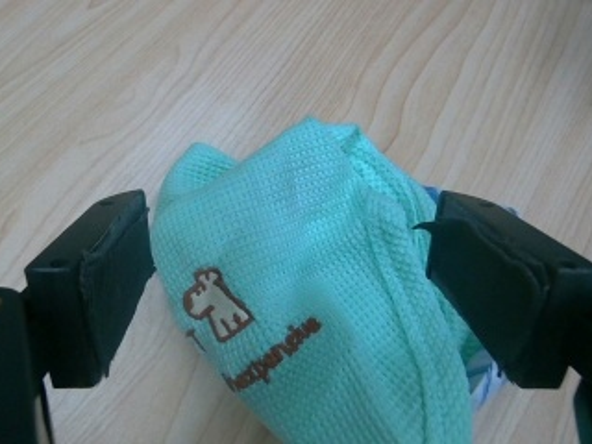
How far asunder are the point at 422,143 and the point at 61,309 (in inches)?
7.35

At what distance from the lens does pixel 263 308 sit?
12.7cm

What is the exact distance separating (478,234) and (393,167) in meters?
0.083

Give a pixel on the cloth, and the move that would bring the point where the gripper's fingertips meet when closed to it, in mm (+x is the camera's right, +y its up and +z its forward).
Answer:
[285, 306], offset (-3, -25, 17)

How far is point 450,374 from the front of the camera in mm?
125

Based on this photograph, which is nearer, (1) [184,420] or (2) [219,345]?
(2) [219,345]

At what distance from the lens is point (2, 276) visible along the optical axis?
16.4 cm

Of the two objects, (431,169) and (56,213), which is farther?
(431,169)

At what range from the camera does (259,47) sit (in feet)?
0.733

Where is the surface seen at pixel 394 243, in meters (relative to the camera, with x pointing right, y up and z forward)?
(0.035, -0.008, 0.146)

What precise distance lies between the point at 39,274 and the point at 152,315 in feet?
0.343

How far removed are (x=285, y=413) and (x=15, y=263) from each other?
0.134m

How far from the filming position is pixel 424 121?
21.6 cm

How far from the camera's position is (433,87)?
22.5cm

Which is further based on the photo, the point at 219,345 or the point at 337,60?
the point at 337,60

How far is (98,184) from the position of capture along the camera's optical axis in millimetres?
184

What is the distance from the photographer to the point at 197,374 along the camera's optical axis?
0.158 metres

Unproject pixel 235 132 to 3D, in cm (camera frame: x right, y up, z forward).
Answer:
(-3.1, 4.5, 20.2)
